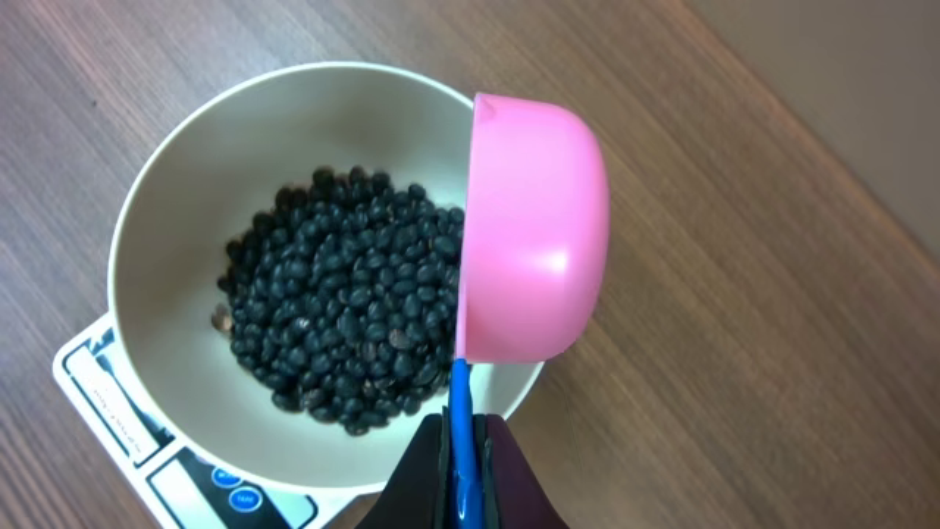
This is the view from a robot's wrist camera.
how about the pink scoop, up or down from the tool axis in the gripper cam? up
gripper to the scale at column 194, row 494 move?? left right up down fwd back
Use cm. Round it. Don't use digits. left thirteen centimetres, down thirteen centimetres and forward nine centimetres
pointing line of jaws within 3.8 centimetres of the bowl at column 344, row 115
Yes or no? no
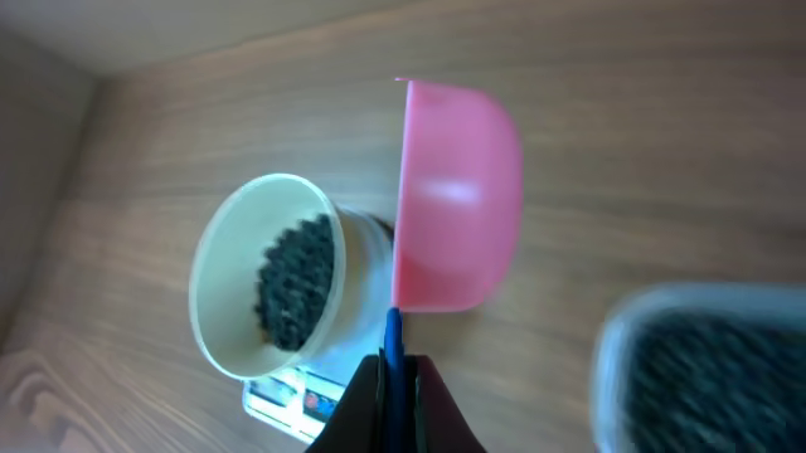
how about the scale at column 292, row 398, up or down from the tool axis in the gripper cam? down
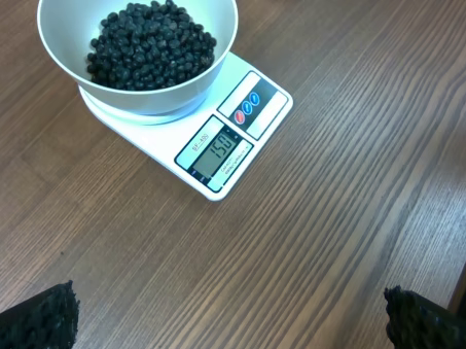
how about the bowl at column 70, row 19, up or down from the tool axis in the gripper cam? up
